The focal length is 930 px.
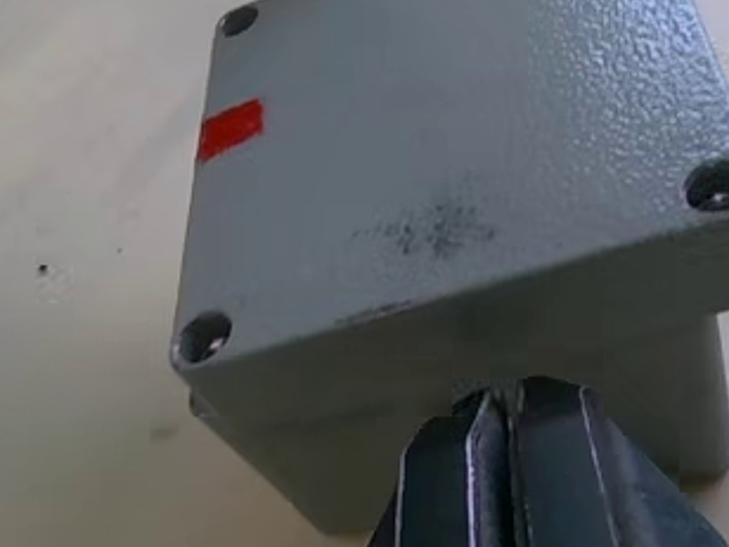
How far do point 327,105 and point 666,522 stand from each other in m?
0.077

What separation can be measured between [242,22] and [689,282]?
0.091 m

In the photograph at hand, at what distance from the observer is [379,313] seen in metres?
0.100

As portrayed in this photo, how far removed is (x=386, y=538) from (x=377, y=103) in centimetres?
6.5

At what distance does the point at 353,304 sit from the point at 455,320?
1.1cm

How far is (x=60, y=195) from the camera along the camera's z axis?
0.267 meters

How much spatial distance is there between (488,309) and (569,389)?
0.47 inches

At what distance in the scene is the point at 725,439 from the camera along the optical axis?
12.2 centimetres

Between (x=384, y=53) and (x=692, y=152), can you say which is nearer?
(x=692, y=152)

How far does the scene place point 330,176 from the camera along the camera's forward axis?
11.8 cm

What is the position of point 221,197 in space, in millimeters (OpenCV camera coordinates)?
(-18, -10, 125)

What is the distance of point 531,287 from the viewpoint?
0.096 meters

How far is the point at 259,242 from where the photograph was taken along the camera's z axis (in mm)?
116

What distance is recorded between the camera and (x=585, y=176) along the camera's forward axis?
100 mm

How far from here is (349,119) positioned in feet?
0.409

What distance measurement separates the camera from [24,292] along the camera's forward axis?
244 millimetres

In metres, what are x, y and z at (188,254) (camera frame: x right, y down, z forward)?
(-0.022, -0.002, 0.121)

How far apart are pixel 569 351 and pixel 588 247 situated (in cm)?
1.5

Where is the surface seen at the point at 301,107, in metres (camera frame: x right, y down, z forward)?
(-0.008, -0.022, 0.131)
